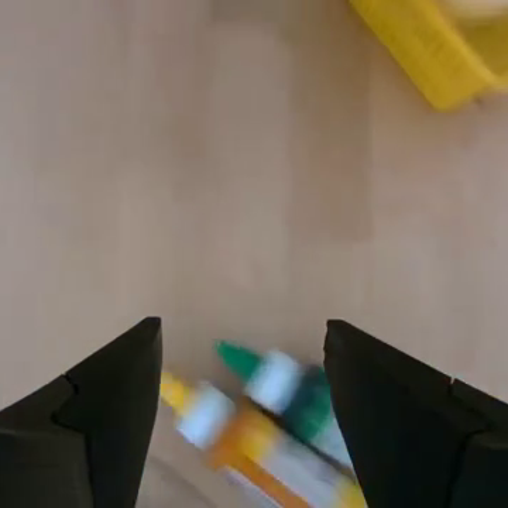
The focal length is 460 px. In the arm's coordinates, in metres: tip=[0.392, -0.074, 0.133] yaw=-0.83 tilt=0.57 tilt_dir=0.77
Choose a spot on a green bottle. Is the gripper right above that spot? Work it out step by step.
Green bottle: pixel (287, 392)
Where the gripper would land: (225, 351)
Offset right in the image: about 0.028 m
Offset up in the image: about -0.019 m
Image right, in the arm's axes = (cos(yaw), sin(yaw)) = (cos(-0.83), sin(-0.83)) = (0.675, -0.738)
Image up, in the arm's axes = (-sin(yaw), cos(yaw)) = (0.738, 0.675)
Move = offset right * image right + offset up * image up = 0.028 * (0.675, -0.738) + (-0.019) * (0.738, 0.675) = (0.005, -0.033) m
Goal = tip + move = (0.392, -0.074) + (0.005, -0.033) = (0.397, -0.107) m
Length of the move = sqrt(0.005^2 + (-0.033)^2) = 0.033 m
Lined up (within 0.02 m)? 0.033 >= 0.02, so no
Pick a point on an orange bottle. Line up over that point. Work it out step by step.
Orange bottle: pixel (229, 432)
Where the gripper would land: (225, 351)
Offset right in the image: about 0.001 m
Offset up in the image: about -0.036 m
Image right, in the arm's axes = (cos(yaw), sin(yaw)) = (cos(-0.83), sin(-0.83)) = (0.675, -0.738)
Image up, in the arm's axes = (-sin(yaw), cos(yaw)) = (0.738, 0.675)
Move = offset right * image right + offset up * image up = 0.001 * (0.675, -0.738) + (-0.036) * (0.738, 0.675) = (-0.026, -0.025) m
Goal = tip + move = (0.392, -0.074) + (-0.026, -0.025) = (0.366, -0.099) m
Length of the move = sqrt((-0.026)^2 + (-0.025)^2) = 0.036 m
Lined up already (within 0.02 m)? 0.036 >= 0.02, so no
